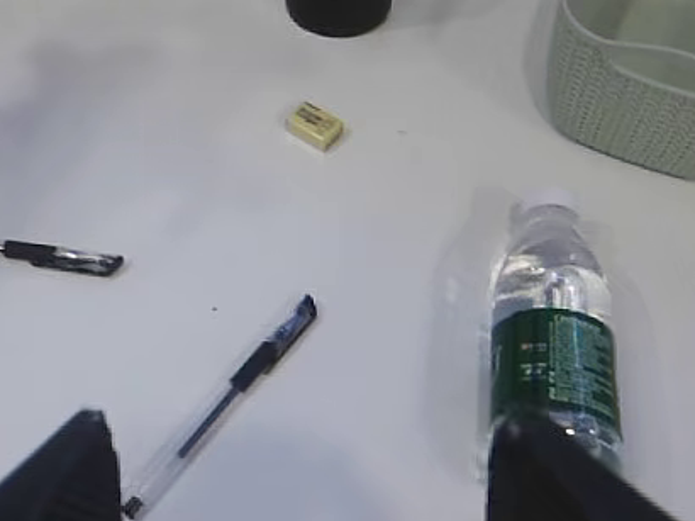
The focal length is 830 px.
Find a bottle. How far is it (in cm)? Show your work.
Pixel: (551, 340)
Edge pixels: (491, 336), (609, 330)
Apparent size = sqrt((609 - 491)**2 + (336 - 330)**2) = 118 px
Physical size ~ 5.6 cm
Depth = focal length * physical size / apparent size = 830 * 5.6 / 118 = 39.4 cm
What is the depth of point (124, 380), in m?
0.44
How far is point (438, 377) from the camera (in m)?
0.45
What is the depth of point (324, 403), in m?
0.44
